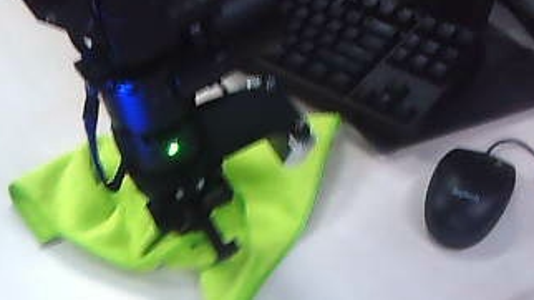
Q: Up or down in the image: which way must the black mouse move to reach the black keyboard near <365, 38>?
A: up
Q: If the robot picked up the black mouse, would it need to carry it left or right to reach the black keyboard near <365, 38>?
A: left
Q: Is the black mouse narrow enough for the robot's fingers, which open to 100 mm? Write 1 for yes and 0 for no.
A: 1
